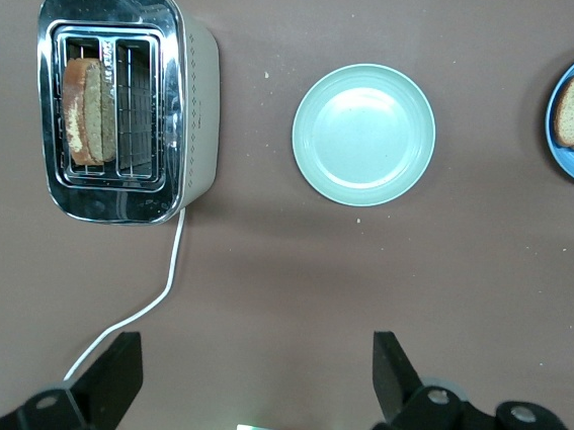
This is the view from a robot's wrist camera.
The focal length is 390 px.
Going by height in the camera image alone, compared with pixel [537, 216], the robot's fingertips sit lower.
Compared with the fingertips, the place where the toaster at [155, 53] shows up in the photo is higher.
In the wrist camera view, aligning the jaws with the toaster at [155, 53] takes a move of 117mm to the left and 179mm up.
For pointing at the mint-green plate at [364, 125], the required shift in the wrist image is up.
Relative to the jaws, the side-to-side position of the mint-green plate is 126mm to the right.
